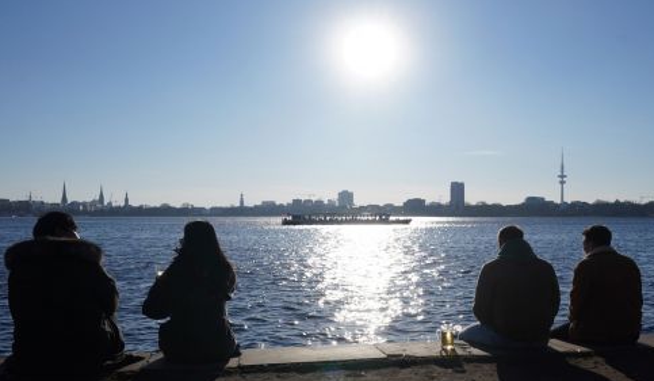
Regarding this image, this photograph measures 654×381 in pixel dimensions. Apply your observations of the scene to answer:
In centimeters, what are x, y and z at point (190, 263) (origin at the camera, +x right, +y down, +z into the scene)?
(-137, 73, 711)

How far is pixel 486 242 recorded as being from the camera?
246 feet

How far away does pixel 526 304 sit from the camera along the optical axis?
7.81 m

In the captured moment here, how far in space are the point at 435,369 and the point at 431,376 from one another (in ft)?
0.93

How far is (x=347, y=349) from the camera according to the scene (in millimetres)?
7682

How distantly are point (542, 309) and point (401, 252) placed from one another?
170 ft

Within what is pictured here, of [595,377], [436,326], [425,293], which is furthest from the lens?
[425,293]

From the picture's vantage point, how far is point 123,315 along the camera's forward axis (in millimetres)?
19098

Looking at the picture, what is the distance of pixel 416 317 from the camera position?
64.1ft

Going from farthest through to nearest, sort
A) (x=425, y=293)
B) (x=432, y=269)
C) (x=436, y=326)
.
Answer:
(x=432, y=269) → (x=425, y=293) → (x=436, y=326)

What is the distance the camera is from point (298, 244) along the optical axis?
73.5 metres

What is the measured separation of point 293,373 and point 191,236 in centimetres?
167

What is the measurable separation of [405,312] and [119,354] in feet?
47.6

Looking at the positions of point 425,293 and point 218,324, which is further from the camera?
point 425,293

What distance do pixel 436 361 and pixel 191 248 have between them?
9.06 feet

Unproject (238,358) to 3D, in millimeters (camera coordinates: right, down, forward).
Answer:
(-902, 1724, 7303)

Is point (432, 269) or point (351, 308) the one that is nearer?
point (351, 308)

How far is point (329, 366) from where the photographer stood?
705cm

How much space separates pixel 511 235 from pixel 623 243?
68.0 m

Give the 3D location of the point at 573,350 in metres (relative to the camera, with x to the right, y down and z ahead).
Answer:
(2.67, 1.73, 7.68)

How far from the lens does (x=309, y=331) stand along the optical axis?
1703 cm

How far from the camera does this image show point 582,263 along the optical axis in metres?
8.14

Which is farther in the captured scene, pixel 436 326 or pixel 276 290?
pixel 276 290
